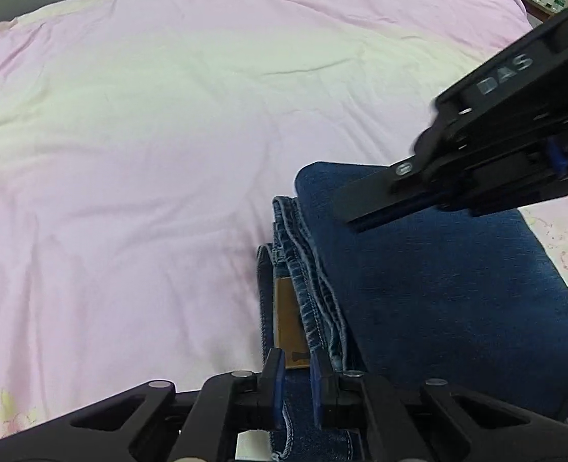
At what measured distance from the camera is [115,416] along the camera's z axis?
0.259 feet

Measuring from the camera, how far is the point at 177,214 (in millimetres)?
319

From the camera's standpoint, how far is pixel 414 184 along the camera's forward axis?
17.4cm

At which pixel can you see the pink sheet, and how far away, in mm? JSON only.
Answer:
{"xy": [123, 156], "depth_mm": 354}

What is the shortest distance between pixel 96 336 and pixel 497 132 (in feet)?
0.893

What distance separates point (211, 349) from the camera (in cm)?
25.2

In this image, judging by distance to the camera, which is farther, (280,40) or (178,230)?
(280,40)

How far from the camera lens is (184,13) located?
1.871 feet

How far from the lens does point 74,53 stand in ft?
1.528

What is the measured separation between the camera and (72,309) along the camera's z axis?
24.9 cm

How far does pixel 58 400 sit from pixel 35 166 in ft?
0.807

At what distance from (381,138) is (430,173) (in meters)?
0.282

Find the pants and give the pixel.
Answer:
[443, 278]

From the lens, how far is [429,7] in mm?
711

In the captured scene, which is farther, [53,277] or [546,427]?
[53,277]

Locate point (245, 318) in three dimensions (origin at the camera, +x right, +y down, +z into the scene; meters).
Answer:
(-0.028, 0.063, 0.271)

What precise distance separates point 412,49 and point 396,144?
29.2 centimetres

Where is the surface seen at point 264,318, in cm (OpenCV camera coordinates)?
(-1.4, 6.2, 26.6)

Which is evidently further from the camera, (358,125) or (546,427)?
(358,125)
